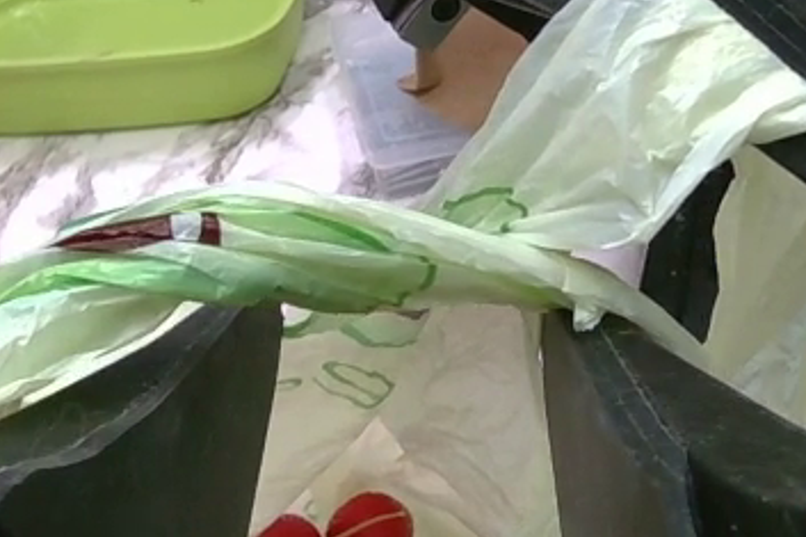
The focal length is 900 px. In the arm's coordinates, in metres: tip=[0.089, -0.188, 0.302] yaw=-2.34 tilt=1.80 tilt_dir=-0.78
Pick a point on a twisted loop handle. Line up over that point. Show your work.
Twisted loop handle: pixel (288, 250)
Going straight down, the gripper lands at: (415, 299)
Offset right in the image ≈ -0.014 m
Offset up in the image ≈ -0.017 m, ignoring height (the point only appears above the landing spot because of the viewpoint)
Image right, in the arm's axes = (cos(yaw), sin(yaw)) = (cos(-2.34), sin(-2.34)) = (-0.696, -0.718)
Image up, in the arm's axes = (-sin(yaw), cos(yaw)) = (0.718, -0.696)
Move = offset right × image right + offset up × image up = -0.014 × (-0.696, -0.718) + (-0.017) × (0.718, -0.696) = (-0.002, 0.022) m
Goal = tip + move = (0.089, -0.188) + (-0.002, 0.022) = (0.087, -0.166) m
Distance to move = √((-0.002)² + 0.022²) = 0.022 m
Lined up to begin with (within 0.02 m)? 0.022 ≥ 0.02, so no
